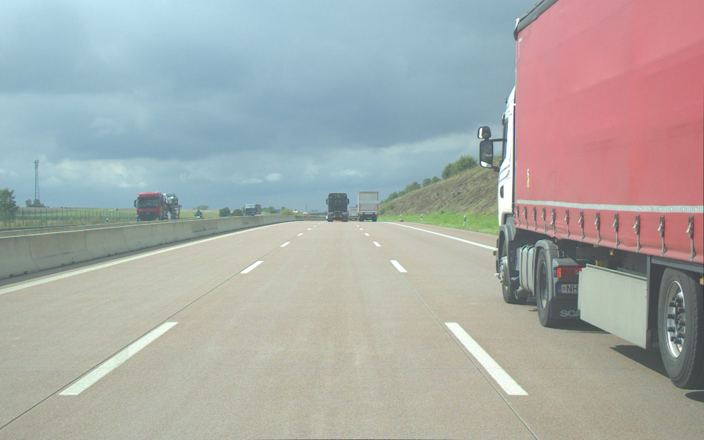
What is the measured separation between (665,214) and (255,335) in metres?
5.86

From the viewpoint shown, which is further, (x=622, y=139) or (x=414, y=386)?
(x=622, y=139)

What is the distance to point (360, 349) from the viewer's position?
13.1 m

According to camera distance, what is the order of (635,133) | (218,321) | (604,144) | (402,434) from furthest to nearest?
(218,321), (604,144), (635,133), (402,434)

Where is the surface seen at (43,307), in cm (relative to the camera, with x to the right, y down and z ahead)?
(-441, 131, 1810)

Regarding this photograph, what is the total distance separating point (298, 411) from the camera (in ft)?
30.2

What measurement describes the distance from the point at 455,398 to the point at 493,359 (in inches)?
98.6

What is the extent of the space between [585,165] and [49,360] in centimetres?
582

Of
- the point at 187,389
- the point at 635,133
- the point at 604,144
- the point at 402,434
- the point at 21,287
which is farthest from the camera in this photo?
the point at 21,287

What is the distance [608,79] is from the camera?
12281 millimetres

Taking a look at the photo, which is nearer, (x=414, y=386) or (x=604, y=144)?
(x=414, y=386)

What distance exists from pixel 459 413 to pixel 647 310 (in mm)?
2565

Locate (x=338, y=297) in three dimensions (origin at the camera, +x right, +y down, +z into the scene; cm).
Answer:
(-18, 131, 2003)

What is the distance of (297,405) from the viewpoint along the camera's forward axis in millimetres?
9480

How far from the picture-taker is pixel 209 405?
9.41m

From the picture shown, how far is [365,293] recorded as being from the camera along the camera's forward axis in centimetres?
2095

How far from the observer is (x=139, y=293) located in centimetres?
2073

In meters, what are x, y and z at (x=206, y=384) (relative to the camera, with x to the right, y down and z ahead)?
(-1.20, 1.41, 10.57)

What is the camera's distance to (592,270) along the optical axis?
1360 centimetres

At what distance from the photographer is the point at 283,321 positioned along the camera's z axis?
16069mm

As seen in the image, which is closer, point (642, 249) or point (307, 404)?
point (307, 404)

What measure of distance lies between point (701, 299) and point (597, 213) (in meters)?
3.36

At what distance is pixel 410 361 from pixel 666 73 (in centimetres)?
380
